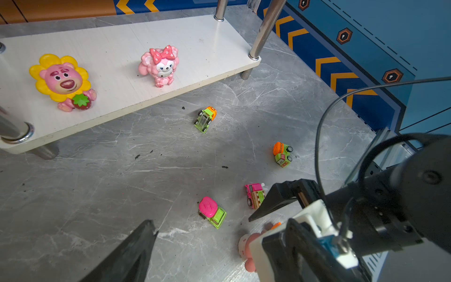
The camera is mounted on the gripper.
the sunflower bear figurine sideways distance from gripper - left by 7.9 in
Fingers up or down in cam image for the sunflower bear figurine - up
